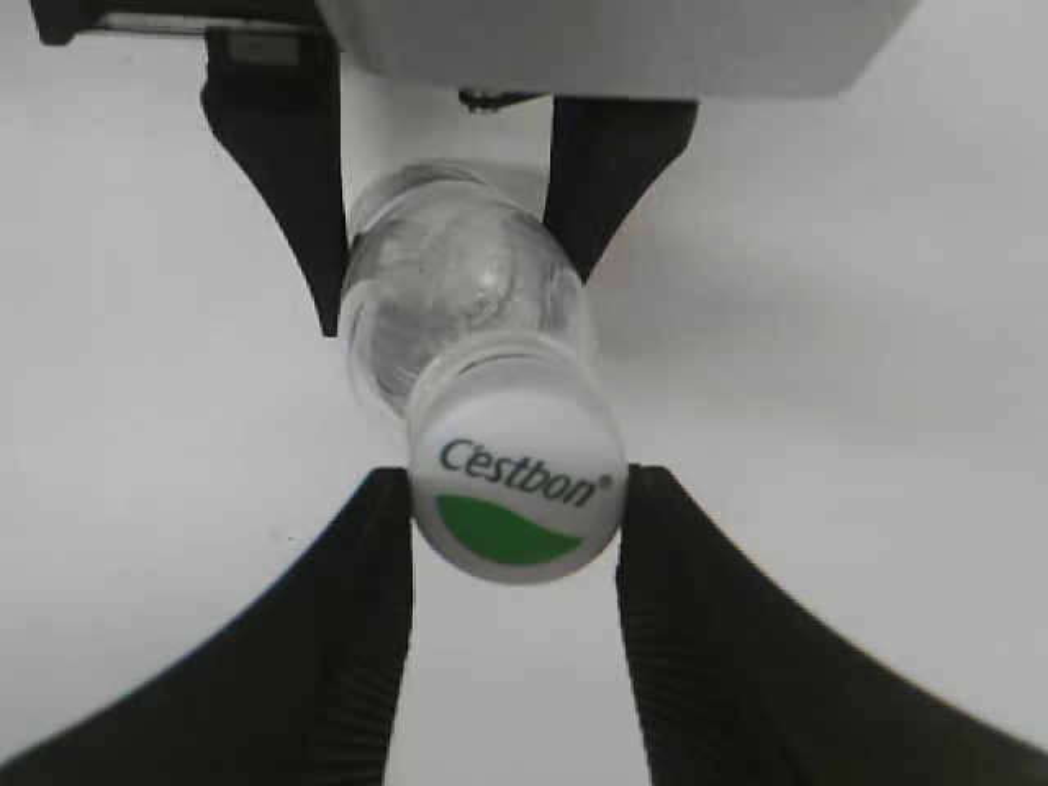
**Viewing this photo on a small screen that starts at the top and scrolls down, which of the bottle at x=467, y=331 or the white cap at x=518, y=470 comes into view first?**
The bottle.

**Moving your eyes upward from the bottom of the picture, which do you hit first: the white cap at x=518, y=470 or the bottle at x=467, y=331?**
The white cap.

